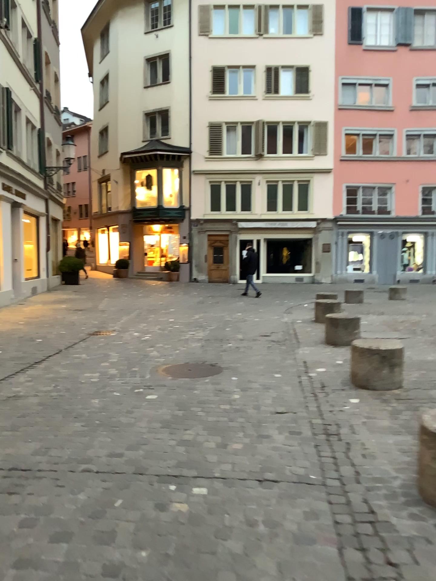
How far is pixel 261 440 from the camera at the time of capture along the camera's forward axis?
132 inches

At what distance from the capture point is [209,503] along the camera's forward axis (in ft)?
8.16

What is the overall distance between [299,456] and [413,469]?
68 cm

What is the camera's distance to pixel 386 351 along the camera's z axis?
4.71 meters

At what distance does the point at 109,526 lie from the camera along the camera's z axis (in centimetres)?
226

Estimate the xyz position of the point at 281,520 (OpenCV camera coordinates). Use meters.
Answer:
(0.32, 1.16, 2.36)

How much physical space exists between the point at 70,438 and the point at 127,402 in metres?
0.86

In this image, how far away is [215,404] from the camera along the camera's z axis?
4148 mm

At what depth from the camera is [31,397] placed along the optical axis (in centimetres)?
432

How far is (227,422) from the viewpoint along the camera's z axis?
3703 mm

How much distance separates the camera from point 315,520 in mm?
2363

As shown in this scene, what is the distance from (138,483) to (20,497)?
62 centimetres

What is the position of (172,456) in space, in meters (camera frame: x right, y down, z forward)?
(-0.28, 1.10, 3.06)

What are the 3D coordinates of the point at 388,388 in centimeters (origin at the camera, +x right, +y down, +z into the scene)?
(162, 99, 455)

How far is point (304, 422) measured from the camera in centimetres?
371
